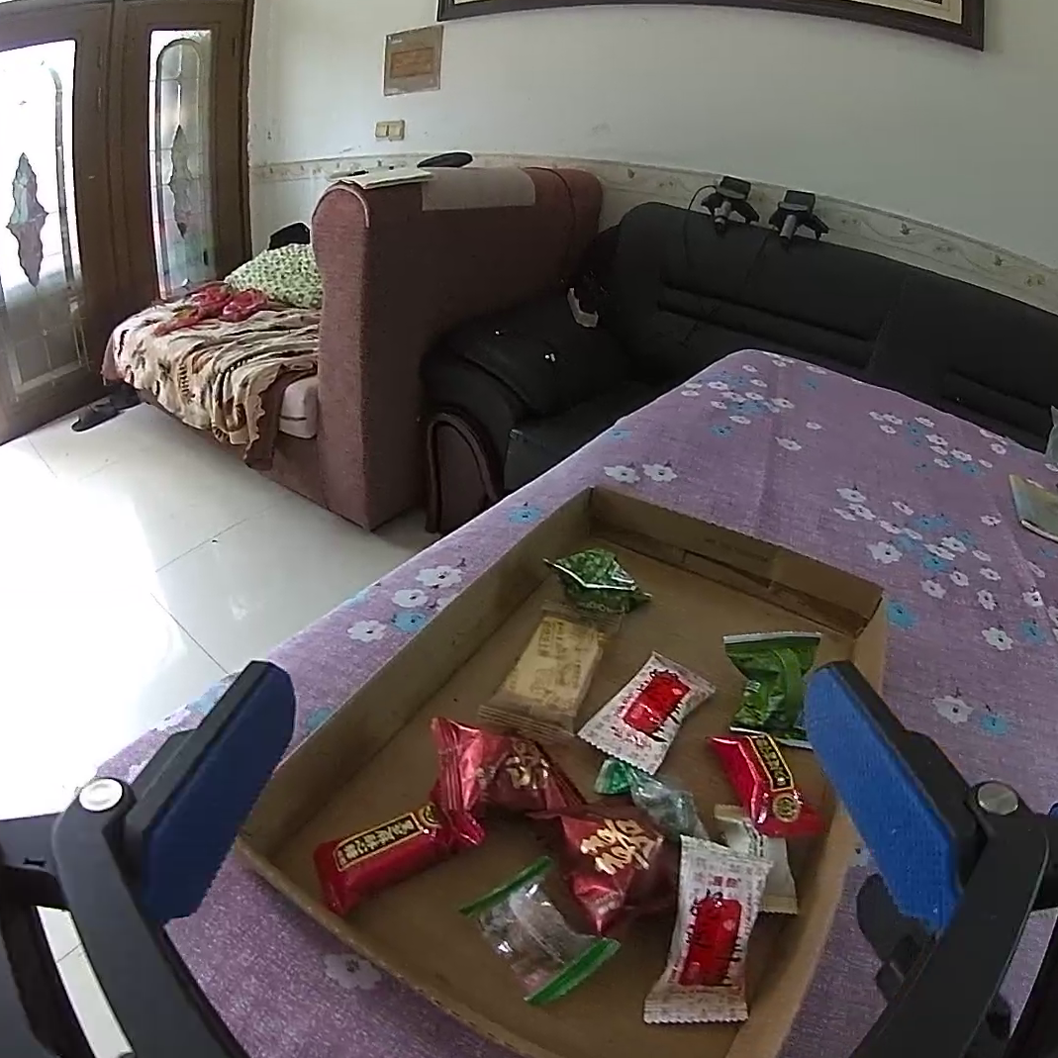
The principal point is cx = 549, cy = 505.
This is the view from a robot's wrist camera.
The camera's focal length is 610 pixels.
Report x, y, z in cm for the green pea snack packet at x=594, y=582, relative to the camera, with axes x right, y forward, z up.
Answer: (2.3, 30.5, -4.4)
